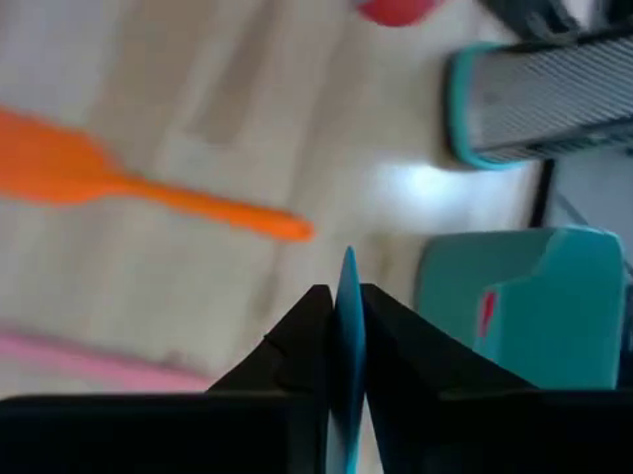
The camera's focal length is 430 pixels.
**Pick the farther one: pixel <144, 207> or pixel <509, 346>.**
pixel <509, 346>

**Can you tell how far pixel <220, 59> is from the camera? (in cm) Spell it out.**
twenty-seven centimetres

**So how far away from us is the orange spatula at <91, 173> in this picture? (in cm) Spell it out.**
twenty-two centimetres

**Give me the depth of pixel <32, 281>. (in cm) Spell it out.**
twenty-one centimetres

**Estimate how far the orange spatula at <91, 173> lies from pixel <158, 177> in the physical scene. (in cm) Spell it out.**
four centimetres

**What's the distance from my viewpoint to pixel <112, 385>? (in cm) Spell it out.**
twenty-four centimetres

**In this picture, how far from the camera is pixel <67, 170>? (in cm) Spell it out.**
twenty-two centimetres

